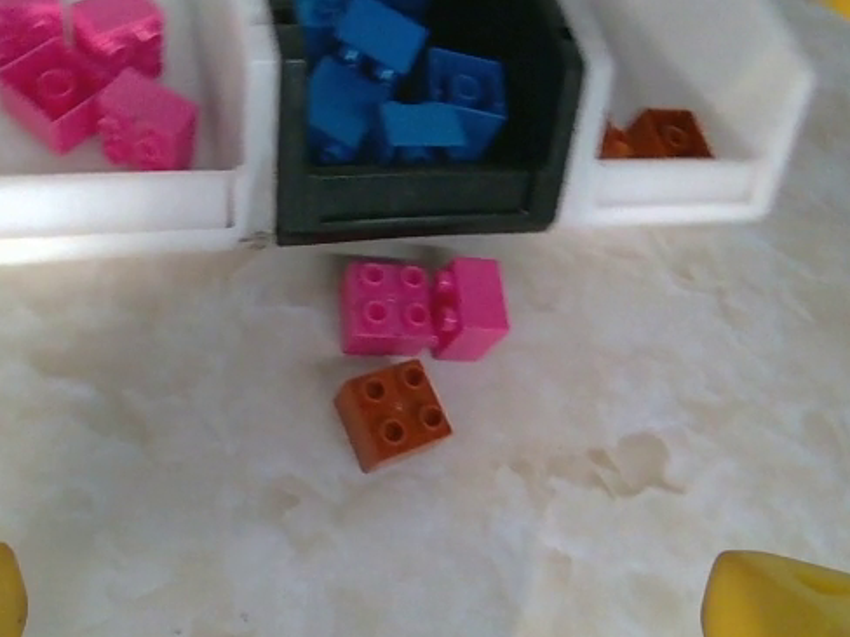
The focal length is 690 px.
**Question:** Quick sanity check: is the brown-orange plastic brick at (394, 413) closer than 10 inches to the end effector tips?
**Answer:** Yes.

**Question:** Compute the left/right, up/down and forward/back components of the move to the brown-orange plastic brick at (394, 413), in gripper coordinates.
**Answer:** 0.4 inches to the right, 2.4 inches down, 5.4 inches forward.

